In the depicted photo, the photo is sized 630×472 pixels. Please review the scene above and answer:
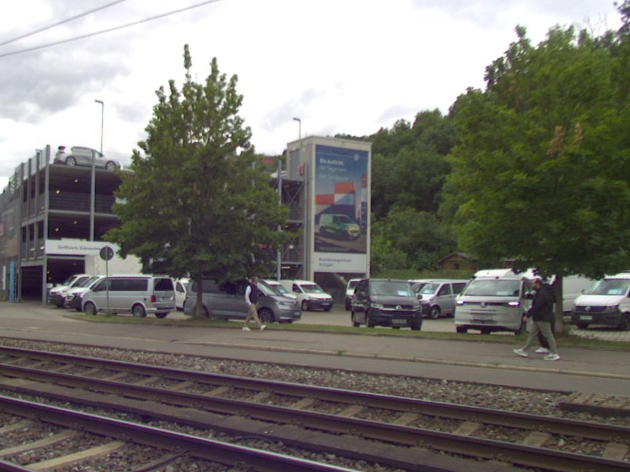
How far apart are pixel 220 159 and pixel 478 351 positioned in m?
10.3

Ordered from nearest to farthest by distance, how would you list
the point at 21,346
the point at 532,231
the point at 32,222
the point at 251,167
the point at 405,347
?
1. the point at 21,346
2. the point at 405,347
3. the point at 532,231
4. the point at 251,167
5. the point at 32,222

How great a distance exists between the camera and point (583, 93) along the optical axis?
59.5ft

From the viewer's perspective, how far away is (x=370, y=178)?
48125mm

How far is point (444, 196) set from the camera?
8450cm

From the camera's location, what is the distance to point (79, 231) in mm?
47770

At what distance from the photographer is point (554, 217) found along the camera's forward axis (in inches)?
748

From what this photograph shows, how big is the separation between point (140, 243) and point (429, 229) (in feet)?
136

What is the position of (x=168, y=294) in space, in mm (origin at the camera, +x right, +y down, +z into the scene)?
(-6696, 2628, 29422)

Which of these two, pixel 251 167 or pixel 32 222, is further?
pixel 32 222

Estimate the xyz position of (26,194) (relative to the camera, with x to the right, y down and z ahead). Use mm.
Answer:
(-21328, -3097, 46065)

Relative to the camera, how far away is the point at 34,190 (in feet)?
150

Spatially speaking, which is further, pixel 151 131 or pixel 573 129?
pixel 151 131

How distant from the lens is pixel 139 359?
36.1ft

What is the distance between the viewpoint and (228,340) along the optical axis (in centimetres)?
1857

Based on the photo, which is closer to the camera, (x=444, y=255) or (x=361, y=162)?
(x=361, y=162)

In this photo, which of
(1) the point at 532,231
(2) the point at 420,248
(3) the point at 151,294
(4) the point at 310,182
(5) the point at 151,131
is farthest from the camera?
(2) the point at 420,248

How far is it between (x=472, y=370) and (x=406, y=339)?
515cm

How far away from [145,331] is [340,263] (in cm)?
2630

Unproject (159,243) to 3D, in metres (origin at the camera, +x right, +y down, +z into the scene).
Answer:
(-5.55, 0.25, 22.99)

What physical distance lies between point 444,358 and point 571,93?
7532 mm

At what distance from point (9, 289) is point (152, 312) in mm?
21712

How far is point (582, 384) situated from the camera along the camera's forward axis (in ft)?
37.0
